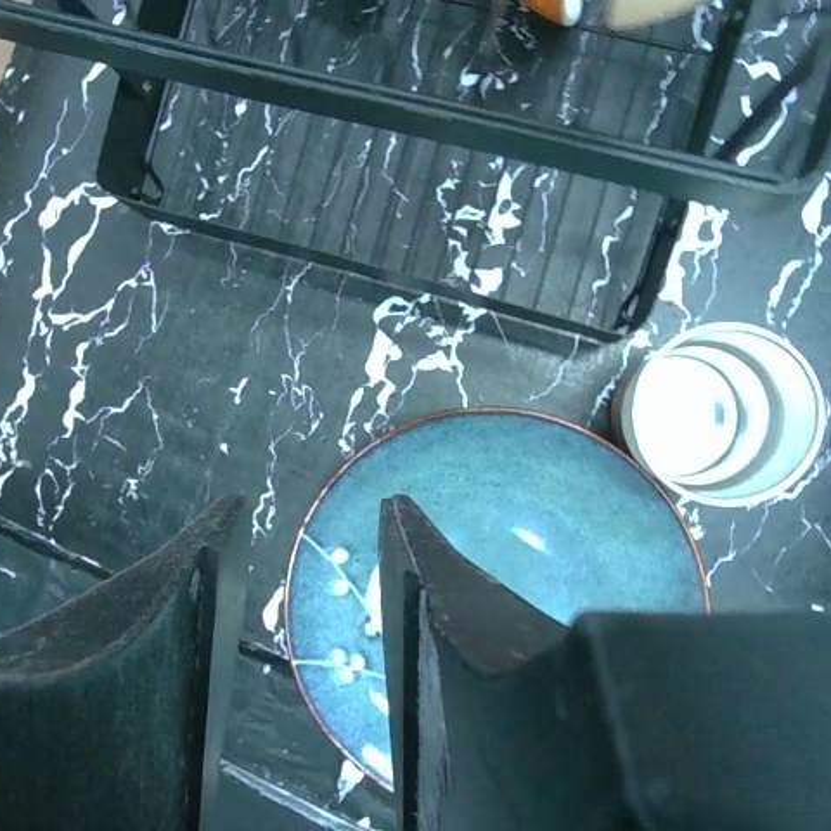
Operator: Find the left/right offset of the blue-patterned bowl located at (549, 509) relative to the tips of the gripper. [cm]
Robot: 11.3 cm right
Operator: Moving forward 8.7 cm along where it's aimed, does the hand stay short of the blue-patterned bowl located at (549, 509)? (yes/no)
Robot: yes
